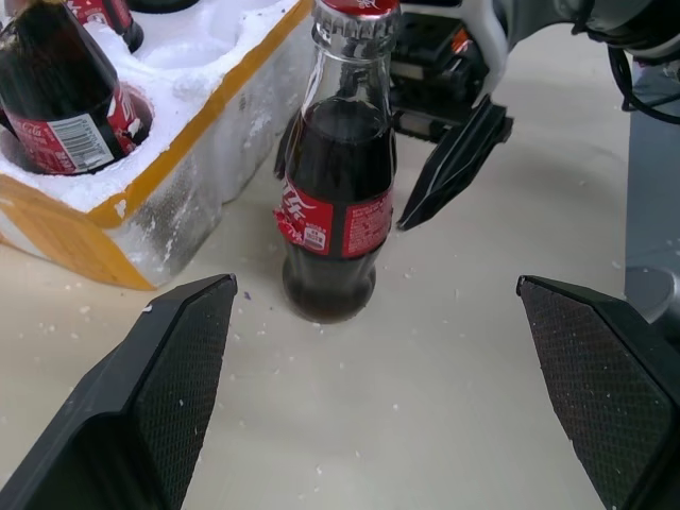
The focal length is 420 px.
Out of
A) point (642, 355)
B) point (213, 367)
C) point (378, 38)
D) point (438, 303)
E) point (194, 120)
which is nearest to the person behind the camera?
point (642, 355)

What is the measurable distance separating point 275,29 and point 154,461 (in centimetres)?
25.9

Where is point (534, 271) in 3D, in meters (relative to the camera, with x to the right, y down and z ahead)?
(0.135, 0.010, 0.287)

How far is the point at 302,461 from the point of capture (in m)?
0.212

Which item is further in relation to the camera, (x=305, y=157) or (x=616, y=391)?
(x=305, y=157)

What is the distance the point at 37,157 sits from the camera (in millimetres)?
187

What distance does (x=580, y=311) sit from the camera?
0.255 feet

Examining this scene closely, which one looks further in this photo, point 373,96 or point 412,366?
point 412,366

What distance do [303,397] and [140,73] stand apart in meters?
0.197

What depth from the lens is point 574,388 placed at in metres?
0.080

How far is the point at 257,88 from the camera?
0.265 m

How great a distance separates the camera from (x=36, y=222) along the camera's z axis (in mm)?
205

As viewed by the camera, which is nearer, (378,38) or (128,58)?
(378,38)

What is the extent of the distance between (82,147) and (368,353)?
0.588 feet

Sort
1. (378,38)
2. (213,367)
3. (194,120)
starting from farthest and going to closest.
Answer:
(194,120) > (378,38) > (213,367)

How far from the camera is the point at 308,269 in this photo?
21.7 centimetres

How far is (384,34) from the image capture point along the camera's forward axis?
137mm

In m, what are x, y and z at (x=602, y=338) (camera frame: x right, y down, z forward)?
(0.045, 0.014, 0.071)

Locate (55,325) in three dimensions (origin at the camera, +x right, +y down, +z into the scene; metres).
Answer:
(-0.164, 0.040, 0.242)

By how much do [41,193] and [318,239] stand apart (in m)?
0.120

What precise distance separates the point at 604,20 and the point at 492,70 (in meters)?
0.097

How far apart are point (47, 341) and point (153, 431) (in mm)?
224

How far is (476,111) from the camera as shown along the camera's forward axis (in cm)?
18.6
